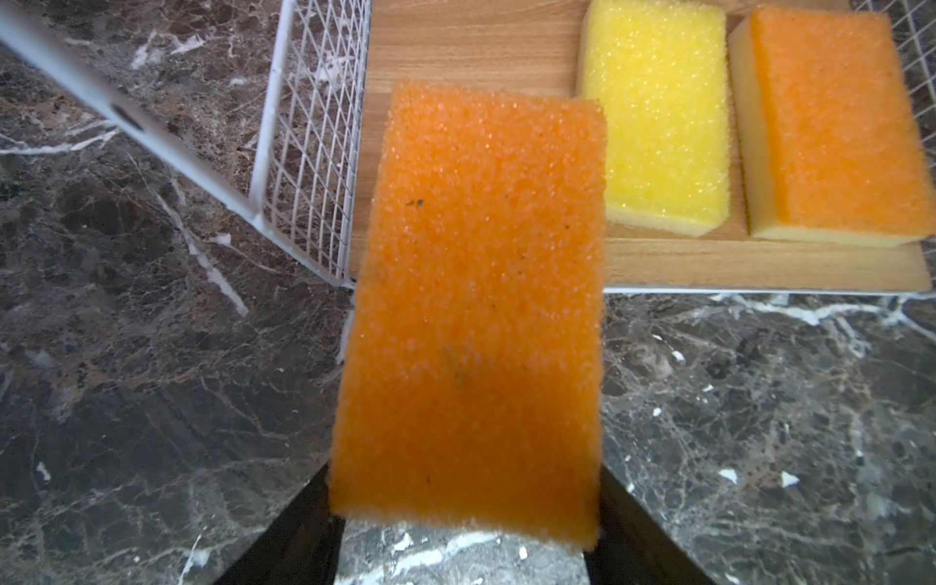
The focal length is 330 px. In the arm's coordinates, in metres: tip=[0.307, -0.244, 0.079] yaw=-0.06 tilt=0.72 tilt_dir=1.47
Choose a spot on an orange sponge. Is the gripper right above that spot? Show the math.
Orange sponge: pixel (466, 441)
Spot straight below the gripper: (455, 472)
Error right in the picture ≈ 0.001 m
Error up in the picture ≈ 0.011 m
Picture right, in the arm's axes = (cos(yaw), sin(yaw)) = (cos(-0.06), sin(-0.06)) = (0.998, -0.060)
Picture up, in the arm's axes = (-sin(yaw), cos(yaw)) = (0.060, 0.998)
Move = error right × picture right + error up × picture up = 0.001 × (0.998, -0.060) + 0.011 × (0.060, 0.998) = (0.002, 0.011) m
Goal = tip + move = (0.307, -0.244) + (0.002, 0.011) = (0.309, -0.233) m
Distance to move = √(0.002² + 0.011²) = 0.011 m
Lined up (within 0.02 m)? 0.011 < 0.02, so yes
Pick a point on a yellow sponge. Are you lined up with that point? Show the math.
Yellow sponge: pixel (651, 68)
Spot straight below the gripper: (455, 472)
Error right in the picture ≈ 0.099 m
Error up in the picture ≈ 0.163 m
Picture right, in the arm's axes = (cos(yaw), sin(yaw)) = (cos(-0.06), sin(-0.06)) = (0.998, -0.060)
Picture up, in the arm's axes = (-sin(yaw), cos(yaw)) = (0.060, 0.998)
Move = error right × picture right + error up × picture up = 0.099 × (0.998, -0.060) + 0.163 × (0.060, 0.998) = (0.109, 0.157) m
Goal = tip + move = (0.307, -0.244) + (0.109, 0.157) = (0.416, -0.087) m
Distance to move = √(0.109² + 0.157²) = 0.191 m
Lined up (within 0.02 m)? 0.191 ≥ 0.02, so no
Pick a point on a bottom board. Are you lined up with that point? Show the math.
Bottom board: pixel (505, 45)
Spot straight below the gripper: (455, 472)
Error right in the picture ≈ 0.031 m
Error up in the picture ≈ 0.198 m
Picture right, in the arm's axes = (cos(yaw), sin(yaw)) = (cos(-0.06), sin(-0.06)) = (0.998, -0.060)
Picture up, in the arm's axes = (-sin(yaw), cos(yaw)) = (0.060, 0.998)
Move = error right × picture right + error up × picture up = 0.031 × (0.998, -0.060) + 0.198 × (0.060, 0.998) = (0.043, 0.196) m
Goal = tip + move = (0.307, -0.244) + (0.043, 0.196) = (0.350, -0.048) m
Distance to move = √(0.043² + 0.196²) = 0.201 m
Lined up (within 0.02 m)? 0.201 ≥ 0.02, so no
